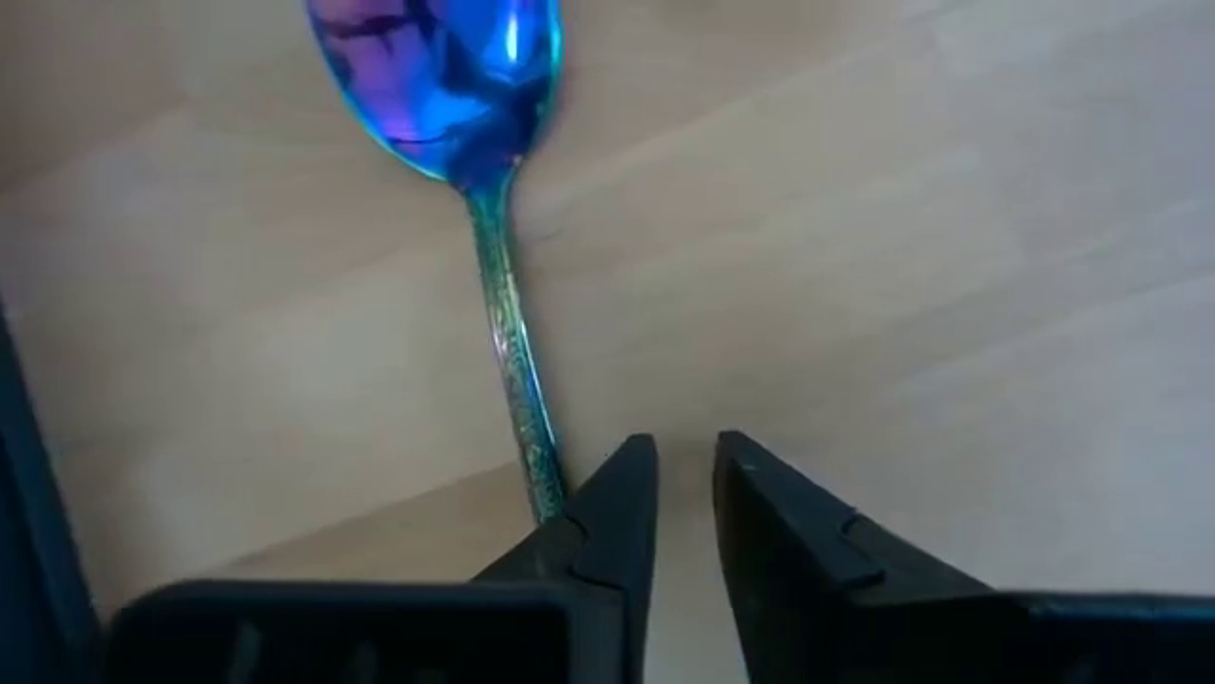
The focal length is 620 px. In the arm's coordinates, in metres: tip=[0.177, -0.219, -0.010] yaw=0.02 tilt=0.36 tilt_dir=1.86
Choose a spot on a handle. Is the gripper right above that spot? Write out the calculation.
Handle: at (513, 342)
Going straight down, the gripper lands at: (669, 451)
Offset right in the picture ≈ -0.029 m
Offset up in the picture ≈ 0.021 m
Picture right, in the arm's axes = (cos(yaw), sin(yaw)) = (cos(0.02), sin(0.02)) = (1.000, 0.020)
Picture up, in the arm's axes = (-sin(yaw), cos(yaw)) = (-0.020, 1.000)
Move = offset right · picture right + offset up · picture up = -0.029 · (1.000, 0.020) + 0.021 · (-0.020, 1.000) = (-0.029, 0.020) m
Target = tip + move = (0.177, -0.219) + (-0.029, 0.020) = (0.148, -0.199) m
Length of the move = √((-0.029)² + 0.020²) = 0.035 m
Lined up (within 0.02 m)? 0.035 ≥ 0.02, so no
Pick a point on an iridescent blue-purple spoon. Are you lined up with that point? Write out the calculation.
Iridescent blue-purple spoon: at (456, 76)
Going straight down, the gripper lands at: (669, 451)
Offset right in the picture ≈ -0.038 m
Offset up in the picture ≈ 0.068 m
Picture right, in the arm's axes = (cos(yaw), sin(yaw)) = (cos(0.02), sin(0.02)) = (1.000, 0.020)
Picture up, in the arm's axes = (-sin(yaw), cos(yaw)) = (-0.020, 1.000)
Move = offset right · picture right + offset up · picture up = -0.038 · (1.000, 0.020) + 0.068 · (-0.020, 1.000) = (-0.039, 0.067) m
Target = tip + move = (0.177, -0.219) + (-0.039, 0.067) = (0.138, -0.152) m
Length of the move = √((-0.039)² + 0.067²) = 0.078 m
Lined up (within 0.02 m)? 0.078 ≥ 0.02, so no
